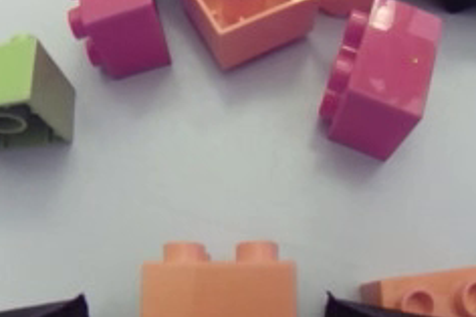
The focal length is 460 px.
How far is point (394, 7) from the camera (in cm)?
10.3
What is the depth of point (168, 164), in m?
0.131
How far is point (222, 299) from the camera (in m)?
0.089
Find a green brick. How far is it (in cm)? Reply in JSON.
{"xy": [7, 93], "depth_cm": 10.6}
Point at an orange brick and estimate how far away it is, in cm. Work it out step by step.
Location: (216, 303)
Edges: (142, 298), (295, 298)
Size in the image = 295 - 142 = 153 px
Real size ≈ 3.1 cm
Depth = focal length * real size / size in the image = 460 * 3.1 / 153 = 9.3 cm
